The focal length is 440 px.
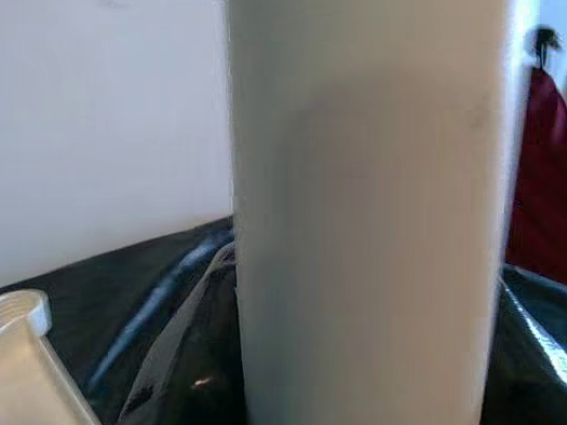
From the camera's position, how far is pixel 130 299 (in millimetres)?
503

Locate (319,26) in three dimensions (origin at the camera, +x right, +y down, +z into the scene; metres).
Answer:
(0.004, -0.022, 0.053)

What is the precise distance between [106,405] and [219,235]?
32.5cm

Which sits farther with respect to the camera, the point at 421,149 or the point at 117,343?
the point at 117,343

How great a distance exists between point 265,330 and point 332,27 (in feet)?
0.126

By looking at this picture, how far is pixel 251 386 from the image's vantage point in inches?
2.38

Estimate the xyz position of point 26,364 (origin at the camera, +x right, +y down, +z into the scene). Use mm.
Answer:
(-217, 128, 373)

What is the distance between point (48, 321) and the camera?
0.451 meters

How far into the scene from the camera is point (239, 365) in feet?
0.205

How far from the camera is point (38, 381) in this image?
35.6 cm

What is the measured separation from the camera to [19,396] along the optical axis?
1.118 ft

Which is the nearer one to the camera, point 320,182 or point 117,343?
point 320,182

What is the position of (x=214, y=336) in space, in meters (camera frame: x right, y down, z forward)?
(-0.010, 0.018, 0.064)

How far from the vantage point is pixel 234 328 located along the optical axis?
66mm

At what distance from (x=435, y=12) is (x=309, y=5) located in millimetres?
15

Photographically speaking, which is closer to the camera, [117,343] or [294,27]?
[294,27]

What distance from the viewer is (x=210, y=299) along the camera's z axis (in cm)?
7.1

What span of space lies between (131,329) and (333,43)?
45.7 cm

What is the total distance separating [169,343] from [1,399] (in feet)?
1.178

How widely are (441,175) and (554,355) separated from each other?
0.031 meters

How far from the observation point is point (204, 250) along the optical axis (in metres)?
0.613
